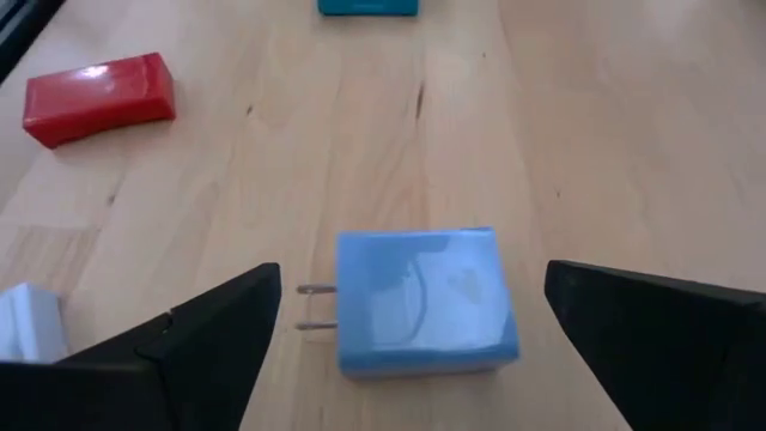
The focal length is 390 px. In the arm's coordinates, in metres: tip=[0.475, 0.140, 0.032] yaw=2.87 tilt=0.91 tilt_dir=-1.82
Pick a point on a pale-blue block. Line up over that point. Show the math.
Pale-blue block: pixel (426, 298)
Where the gripper would land: (416, 300)
Error right in the picture: about 0.003 m
Error up in the picture: about 0.001 m
Picture right, in the arm's axes = (cos(yaw), sin(yaw)) = (cos(2.87), sin(2.87)) = (-0.963, 0.268)
Picture up, in the arm's axes = (-sin(yaw), cos(yaw)) = (-0.268, -0.963)
Move = error right * picture right + error up * picture up = 0.003 * (-0.963, 0.268) + 0.001 * (-0.268, -0.963) = (-0.003, 0.000) m
New position = tip + move = (0.475, 0.140) + (-0.003, 0.000) = (0.472, 0.140) m
Length of the move = sqrt((-0.003)^2 + 0.000^2) = 0.003 m
Lined up before moving (within 0.02 m)? 0.003 < 0.02, so yes
